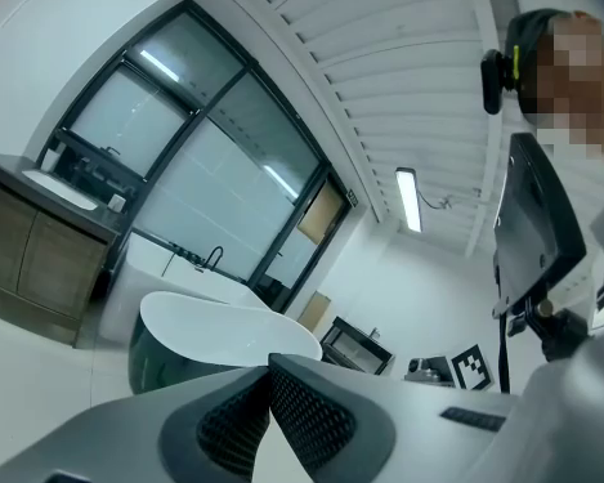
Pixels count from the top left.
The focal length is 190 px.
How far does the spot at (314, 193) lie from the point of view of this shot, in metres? 2.700
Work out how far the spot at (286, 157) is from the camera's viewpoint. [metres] 2.271
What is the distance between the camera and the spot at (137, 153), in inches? 46.7
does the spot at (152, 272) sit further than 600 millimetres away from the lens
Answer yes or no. yes
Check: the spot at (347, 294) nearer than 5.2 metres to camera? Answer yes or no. yes
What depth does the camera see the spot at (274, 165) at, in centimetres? 218.9
